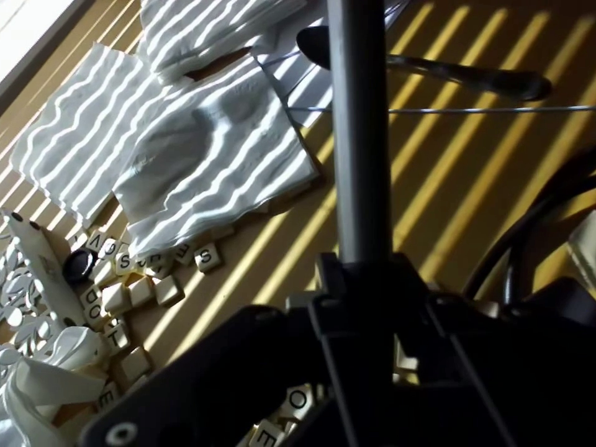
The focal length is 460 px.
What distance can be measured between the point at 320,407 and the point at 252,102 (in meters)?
0.334

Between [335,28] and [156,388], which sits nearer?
[156,388]

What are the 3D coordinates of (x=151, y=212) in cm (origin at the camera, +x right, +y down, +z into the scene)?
(-12.2, -0.9, 37.4)

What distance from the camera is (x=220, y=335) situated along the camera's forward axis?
0.362ft

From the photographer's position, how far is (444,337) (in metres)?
0.109

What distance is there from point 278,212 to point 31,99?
38.0cm

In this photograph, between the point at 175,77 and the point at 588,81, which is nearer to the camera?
the point at 588,81

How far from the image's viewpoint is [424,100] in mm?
340

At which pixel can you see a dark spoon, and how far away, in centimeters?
(503,80), 32.0 centimeters

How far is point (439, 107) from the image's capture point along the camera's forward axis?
13.13 inches

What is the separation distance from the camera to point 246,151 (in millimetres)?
373

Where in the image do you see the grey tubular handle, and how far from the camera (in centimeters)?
(358, 143), 14.6 centimeters

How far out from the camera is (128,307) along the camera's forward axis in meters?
0.346

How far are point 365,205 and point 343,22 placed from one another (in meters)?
0.058

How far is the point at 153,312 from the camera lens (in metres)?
0.342

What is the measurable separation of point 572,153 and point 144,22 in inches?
16.69

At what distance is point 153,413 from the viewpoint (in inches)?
3.34

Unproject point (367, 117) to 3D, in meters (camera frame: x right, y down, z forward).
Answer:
(0.022, -0.033, 0.145)

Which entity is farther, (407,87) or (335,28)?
(407,87)
